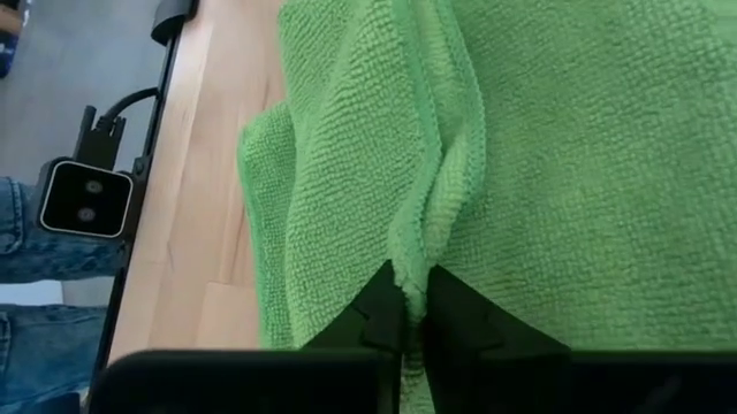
What distance separates the spot at pixel (384, 299) from the camera?
(A) 6.6 inches (B) 14.5 inches (C) 31.8 inches (D) 3.0 inches
D
how far is the spot at pixel (263, 77) from the spot at pixel (172, 101) in real life
(A) 3.9 inches (B) 2.4 inches
A
Which of the spot at pixel (112, 317) and the spot at pixel (263, 77) is at the front, depth-wise?
(A) the spot at pixel (112, 317) (B) the spot at pixel (263, 77)
B
how far apart the spot at pixel (411, 152) and the spot at pixel (384, 299)
(A) 17.7 inches (B) 2.0 inches (C) 8.6 inches (D) 4.1 inches
B
Straight-line distance, the spot at pixel (86, 153) to the spot at pixel (112, 317)?
(A) 4.4 inches (B) 2.3 inches
A
Tell which is farther away: the spot at pixel (172, 101) or the spot at pixel (411, 152).
(A) the spot at pixel (411, 152) (B) the spot at pixel (172, 101)
B
